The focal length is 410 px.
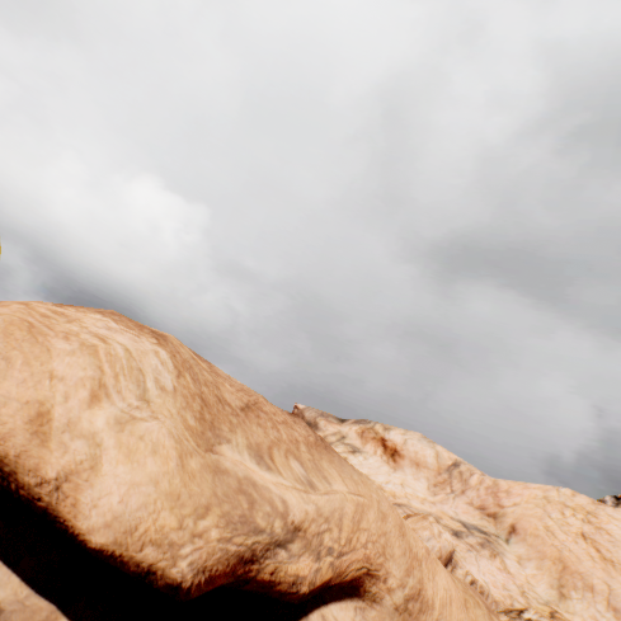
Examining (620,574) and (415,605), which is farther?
(620,574)

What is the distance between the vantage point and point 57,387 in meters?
4.65

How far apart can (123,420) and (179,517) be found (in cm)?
131

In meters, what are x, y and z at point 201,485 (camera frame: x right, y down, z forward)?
(-1.36, 2.22, 4.91)

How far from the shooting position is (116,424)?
15.5 ft

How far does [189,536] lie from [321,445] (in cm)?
407

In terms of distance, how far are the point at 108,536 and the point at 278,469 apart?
274 cm

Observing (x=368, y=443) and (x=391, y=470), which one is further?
(x=368, y=443)

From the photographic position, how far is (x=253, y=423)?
7.00m

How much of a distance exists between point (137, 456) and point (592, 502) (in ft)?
95.9

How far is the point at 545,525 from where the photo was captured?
21.1m

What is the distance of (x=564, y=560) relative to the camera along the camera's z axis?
1877 centimetres

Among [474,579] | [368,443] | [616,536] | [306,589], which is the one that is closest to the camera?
[306,589]

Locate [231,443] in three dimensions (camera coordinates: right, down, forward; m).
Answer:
(-1.21, 2.11, 6.15)

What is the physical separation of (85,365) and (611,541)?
83.6ft

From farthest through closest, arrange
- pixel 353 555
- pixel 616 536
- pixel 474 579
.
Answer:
pixel 616 536
pixel 474 579
pixel 353 555

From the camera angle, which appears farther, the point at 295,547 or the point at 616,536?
the point at 616,536

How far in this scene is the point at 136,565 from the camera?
4103 millimetres

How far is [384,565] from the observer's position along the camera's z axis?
687 cm

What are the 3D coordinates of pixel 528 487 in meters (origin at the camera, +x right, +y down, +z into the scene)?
(14.45, 11.82, 25.37)

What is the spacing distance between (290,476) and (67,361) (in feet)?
11.7

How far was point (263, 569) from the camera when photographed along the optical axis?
198 inches

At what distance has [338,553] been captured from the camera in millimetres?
6002
